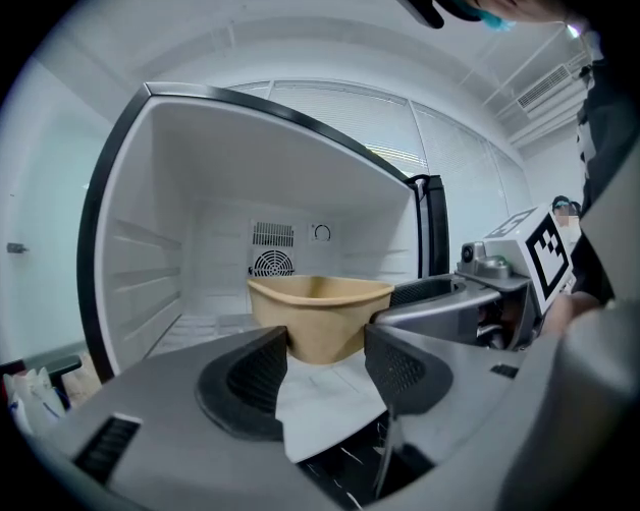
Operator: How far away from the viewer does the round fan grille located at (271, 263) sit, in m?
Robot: 0.306 meters
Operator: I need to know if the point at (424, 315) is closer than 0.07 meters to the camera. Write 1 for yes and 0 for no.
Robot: 0
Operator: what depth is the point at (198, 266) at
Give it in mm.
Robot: 242 millimeters
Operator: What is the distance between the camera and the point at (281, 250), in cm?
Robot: 32.8 centimeters
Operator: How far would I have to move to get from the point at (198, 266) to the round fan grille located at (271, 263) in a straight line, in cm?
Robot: 14.2 centimeters
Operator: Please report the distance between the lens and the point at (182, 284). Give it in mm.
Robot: 216 millimeters
